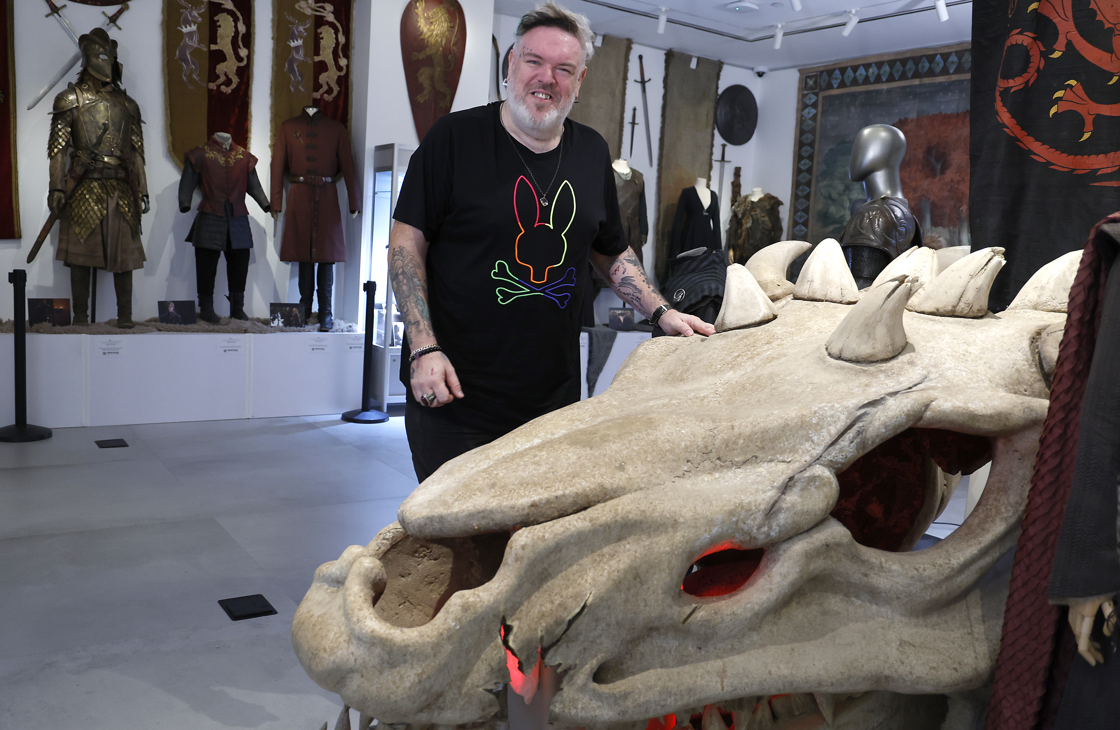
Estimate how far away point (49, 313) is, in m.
6.20
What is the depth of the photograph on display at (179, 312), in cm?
675.4
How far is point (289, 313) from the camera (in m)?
7.12
